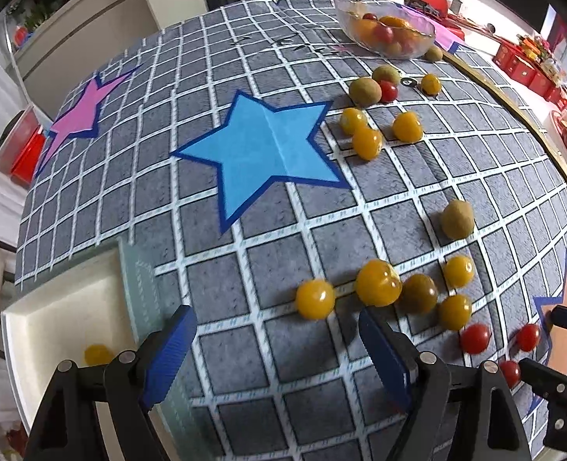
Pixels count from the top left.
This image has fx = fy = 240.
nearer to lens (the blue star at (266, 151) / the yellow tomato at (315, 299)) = yellow tomato
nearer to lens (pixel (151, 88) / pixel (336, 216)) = pixel (336, 216)
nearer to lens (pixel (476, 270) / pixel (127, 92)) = pixel (476, 270)
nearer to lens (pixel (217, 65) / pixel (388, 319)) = pixel (388, 319)
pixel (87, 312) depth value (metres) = 0.128
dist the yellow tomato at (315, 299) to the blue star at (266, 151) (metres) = 0.106
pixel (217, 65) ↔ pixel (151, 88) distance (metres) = 0.084
